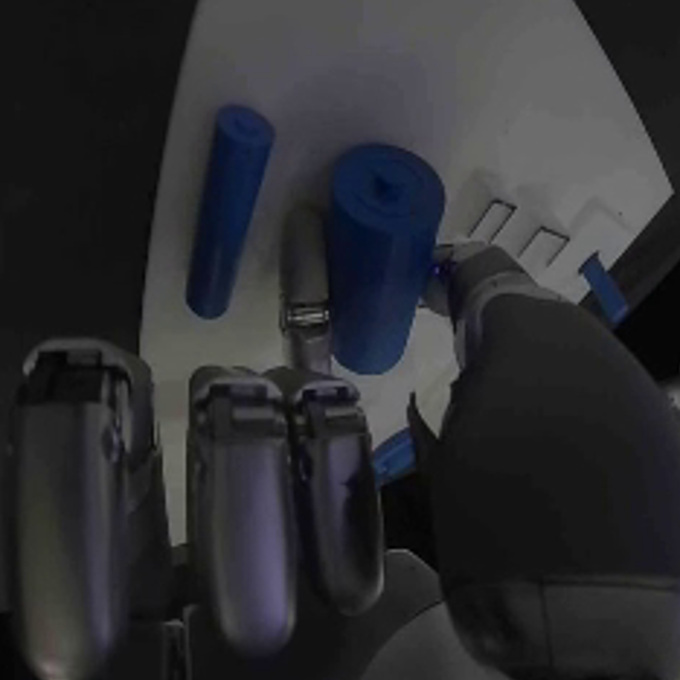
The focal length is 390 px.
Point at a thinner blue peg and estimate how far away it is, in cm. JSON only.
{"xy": [228, 207], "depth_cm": 8.8}
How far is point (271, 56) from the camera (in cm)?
8.2
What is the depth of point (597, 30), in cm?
11.9
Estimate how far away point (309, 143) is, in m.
0.10
